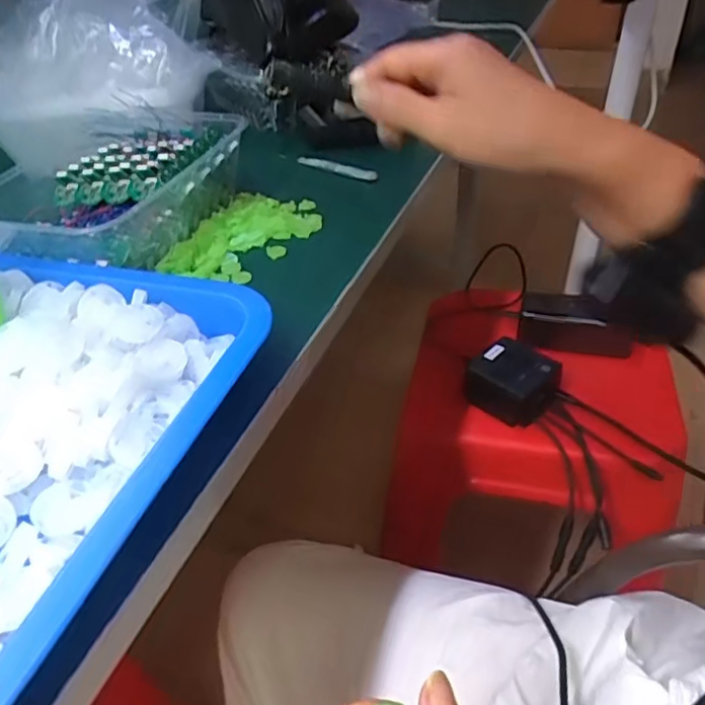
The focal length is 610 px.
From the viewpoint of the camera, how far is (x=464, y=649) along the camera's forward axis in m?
0.427

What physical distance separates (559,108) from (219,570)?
3.324 ft

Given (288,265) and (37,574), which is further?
(288,265)

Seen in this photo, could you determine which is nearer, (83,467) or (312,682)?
(83,467)

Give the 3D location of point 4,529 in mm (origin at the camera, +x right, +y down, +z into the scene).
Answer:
(-150, 76, 264)

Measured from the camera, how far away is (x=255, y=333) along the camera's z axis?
32.6 cm

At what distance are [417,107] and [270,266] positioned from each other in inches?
6.27

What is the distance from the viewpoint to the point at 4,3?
1.901 ft

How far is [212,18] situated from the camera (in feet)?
2.012

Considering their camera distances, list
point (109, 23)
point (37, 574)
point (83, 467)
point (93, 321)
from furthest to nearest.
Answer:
point (109, 23)
point (93, 321)
point (83, 467)
point (37, 574)

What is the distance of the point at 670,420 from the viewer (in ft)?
2.202

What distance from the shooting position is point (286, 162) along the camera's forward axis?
0.568 meters

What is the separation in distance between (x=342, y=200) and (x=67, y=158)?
26.7cm

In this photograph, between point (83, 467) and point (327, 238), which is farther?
point (327, 238)

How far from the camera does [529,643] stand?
0.422 meters

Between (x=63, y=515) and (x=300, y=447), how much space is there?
987mm

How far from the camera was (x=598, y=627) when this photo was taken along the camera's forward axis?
0.421 m

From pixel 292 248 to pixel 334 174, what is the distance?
0.123m

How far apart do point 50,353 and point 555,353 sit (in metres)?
0.577

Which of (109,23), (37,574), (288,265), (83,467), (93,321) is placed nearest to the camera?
(37,574)

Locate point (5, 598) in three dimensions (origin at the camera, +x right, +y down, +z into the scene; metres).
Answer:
(-0.130, 0.092, 0.229)

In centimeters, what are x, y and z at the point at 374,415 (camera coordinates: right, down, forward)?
(4.8, 13.8, 133.6)

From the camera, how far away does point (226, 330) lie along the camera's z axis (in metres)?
0.352
